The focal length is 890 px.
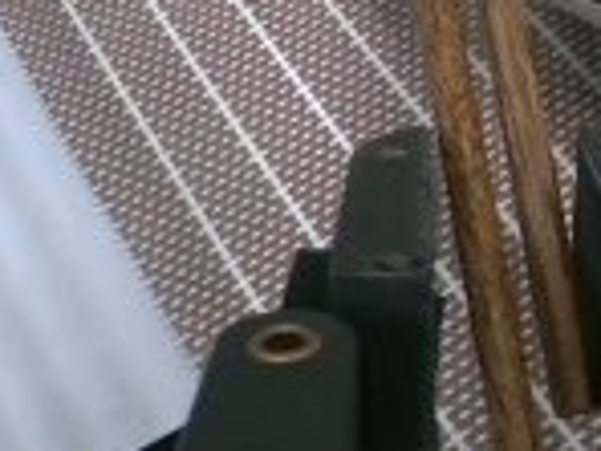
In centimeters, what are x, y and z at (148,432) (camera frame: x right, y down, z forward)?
(-2.1, 3.0, 13.6)

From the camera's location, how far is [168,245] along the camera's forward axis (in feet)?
0.478

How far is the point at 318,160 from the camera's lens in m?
0.144

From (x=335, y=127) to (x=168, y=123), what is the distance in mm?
29

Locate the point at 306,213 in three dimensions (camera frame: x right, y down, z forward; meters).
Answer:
(0.001, -0.002, 0.141)

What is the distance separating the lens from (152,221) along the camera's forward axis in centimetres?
14.8

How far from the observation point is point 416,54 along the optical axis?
147 mm

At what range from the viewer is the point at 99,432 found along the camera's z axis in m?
0.138

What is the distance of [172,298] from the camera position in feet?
0.466

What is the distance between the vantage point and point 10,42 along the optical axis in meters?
0.169

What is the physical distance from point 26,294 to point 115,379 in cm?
2.2

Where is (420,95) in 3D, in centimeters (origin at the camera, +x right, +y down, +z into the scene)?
(2.0, -2.2, 14.4)

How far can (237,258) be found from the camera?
0.465 ft

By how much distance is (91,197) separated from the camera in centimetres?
15.3

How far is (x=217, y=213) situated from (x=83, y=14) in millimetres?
50

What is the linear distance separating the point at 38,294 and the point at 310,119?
0.167ft

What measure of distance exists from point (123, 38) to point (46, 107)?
0.059 ft
